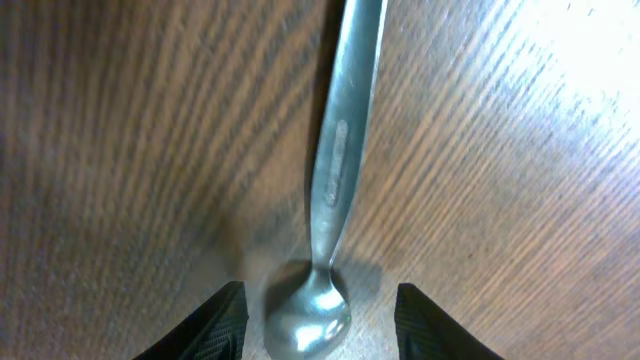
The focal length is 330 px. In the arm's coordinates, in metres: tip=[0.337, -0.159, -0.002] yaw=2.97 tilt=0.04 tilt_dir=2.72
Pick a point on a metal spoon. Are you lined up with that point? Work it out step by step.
Metal spoon: at (307, 324)
Spot straight below the gripper: (315, 285)
Error right in the picture ≈ -0.003 m
Error up in the picture ≈ -0.015 m
Picture right, in the arm's axes = (cos(yaw), sin(yaw)) = (cos(2.97), sin(2.97)) = (-0.985, 0.171)
Picture up, in the arm's axes = (-sin(yaw), cos(yaw)) = (-0.171, -0.985)
Move = error right × picture right + error up × picture up = -0.003 × (-0.985, 0.171) + (-0.015) × (-0.171, -0.985) = (0.006, 0.014) m
Target = tip + move = (0.337, -0.159) + (0.006, 0.014) = (0.343, -0.145) m
Distance to move = √(0.006² + 0.014²) = 0.015 m
Lined up (within 0.02 m)? 0.015 < 0.02, so yes
